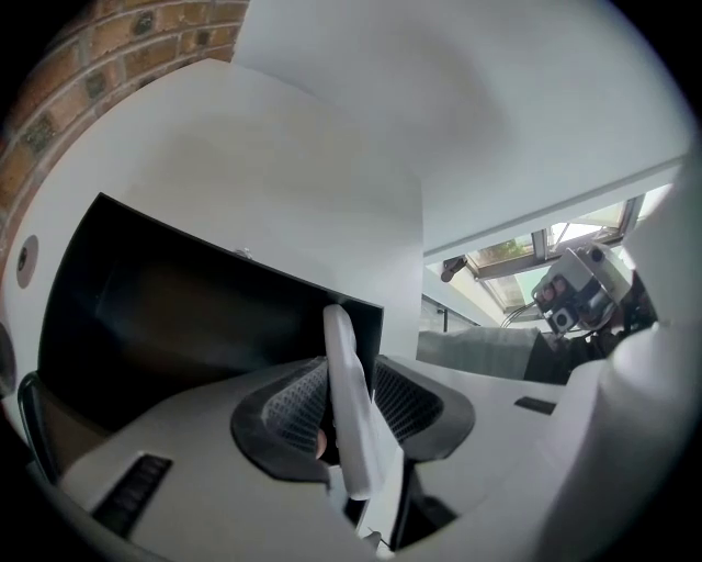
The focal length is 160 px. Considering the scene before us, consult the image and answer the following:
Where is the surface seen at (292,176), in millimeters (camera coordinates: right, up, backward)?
(-71, 128, -180)

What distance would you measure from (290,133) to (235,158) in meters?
0.099

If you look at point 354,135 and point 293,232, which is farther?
point 354,135

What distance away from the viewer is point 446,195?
1.685 ft

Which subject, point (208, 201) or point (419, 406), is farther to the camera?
point (208, 201)

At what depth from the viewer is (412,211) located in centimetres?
31.8

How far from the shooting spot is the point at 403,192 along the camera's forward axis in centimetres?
31.3

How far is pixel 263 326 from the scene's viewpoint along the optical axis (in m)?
0.128

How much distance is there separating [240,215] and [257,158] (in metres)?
0.083

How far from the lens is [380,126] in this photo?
34.9 cm

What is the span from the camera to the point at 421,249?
30.5 cm

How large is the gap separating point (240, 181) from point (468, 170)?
600mm

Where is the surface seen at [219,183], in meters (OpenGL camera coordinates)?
(-0.133, 0.098, -0.131)

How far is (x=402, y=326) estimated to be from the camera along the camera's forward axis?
0.768 feet

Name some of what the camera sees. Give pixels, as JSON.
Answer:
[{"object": "remote control", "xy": [346, 408]}]

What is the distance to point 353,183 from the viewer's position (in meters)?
0.236

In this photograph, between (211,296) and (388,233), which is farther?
(388,233)

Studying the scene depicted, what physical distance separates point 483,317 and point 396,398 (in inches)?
93.34
